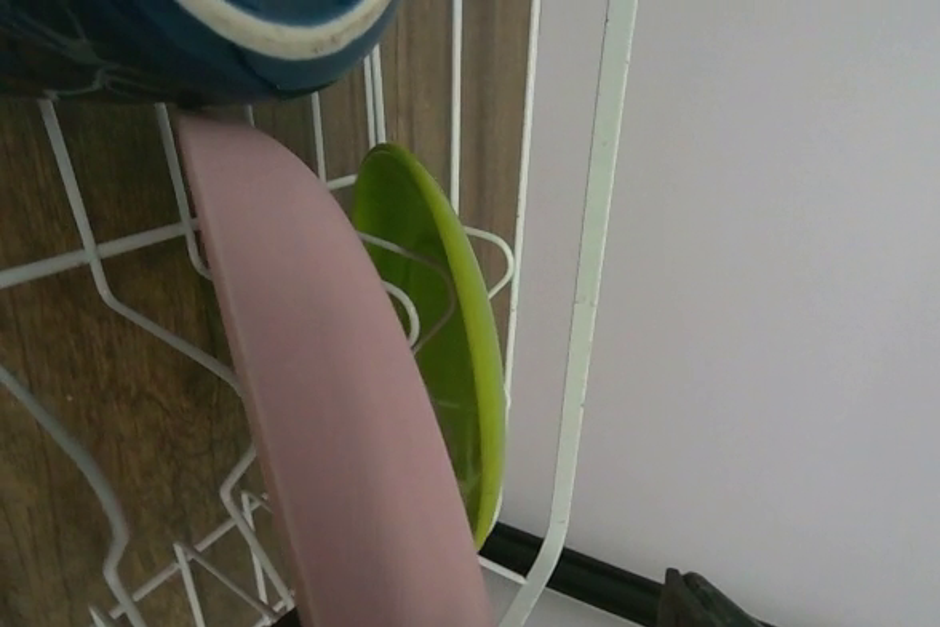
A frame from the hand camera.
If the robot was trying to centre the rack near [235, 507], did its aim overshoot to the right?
yes
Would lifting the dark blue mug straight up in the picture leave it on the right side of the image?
no
